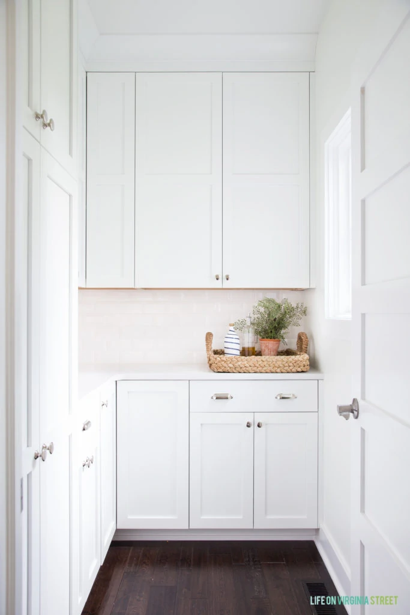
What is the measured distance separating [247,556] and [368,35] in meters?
2.24

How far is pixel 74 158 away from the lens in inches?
54.9

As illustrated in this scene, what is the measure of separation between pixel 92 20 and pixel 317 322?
1983mm

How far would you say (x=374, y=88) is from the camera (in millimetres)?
1084

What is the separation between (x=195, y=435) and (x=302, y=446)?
567 millimetres

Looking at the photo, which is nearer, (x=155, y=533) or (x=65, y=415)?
(x=65, y=415)

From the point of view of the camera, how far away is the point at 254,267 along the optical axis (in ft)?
7.51

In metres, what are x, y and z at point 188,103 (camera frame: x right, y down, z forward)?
(-0.09, -1.15, 2.27)

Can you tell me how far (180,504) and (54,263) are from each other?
4.95 feet

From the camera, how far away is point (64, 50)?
4.26ft

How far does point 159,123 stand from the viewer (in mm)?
2270

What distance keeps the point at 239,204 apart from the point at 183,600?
6.39ft

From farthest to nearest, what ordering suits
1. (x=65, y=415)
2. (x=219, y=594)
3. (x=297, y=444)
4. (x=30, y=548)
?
1. (x=297, y=444)
2. (x=219, y=594)
3. (x=65, y=415)
4. (x=30, y=548)

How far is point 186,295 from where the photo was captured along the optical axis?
2584 mm

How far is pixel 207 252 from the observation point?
7.51ft

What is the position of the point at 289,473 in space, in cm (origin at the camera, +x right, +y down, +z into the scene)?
(45, 87, 212)

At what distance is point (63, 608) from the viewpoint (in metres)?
1.27

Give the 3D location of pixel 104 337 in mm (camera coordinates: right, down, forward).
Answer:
(-649, 195, 2592)

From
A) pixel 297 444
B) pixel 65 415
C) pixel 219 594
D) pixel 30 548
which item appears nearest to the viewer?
pixel 30 548

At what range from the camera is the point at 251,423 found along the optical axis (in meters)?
2.12

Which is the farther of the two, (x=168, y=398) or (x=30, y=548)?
(x=168, y=398)

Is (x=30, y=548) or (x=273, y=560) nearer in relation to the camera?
(x=30, y=548)

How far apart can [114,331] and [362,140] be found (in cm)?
187
